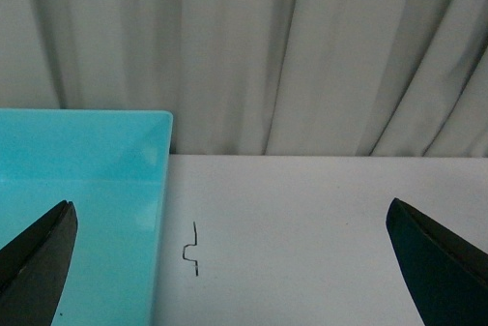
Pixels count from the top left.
From the hand camera's perspective, the turquoise bin near (8, 214) is offset from the gripper centerline by 24.4 cm down.
The distance between the lens and the turquoise bin near (8, 214) is 44.3 cm.
Relative to the jaws, the side-to-side position of the turquoise bin near (8, 214) is 22.0 cm to the left.
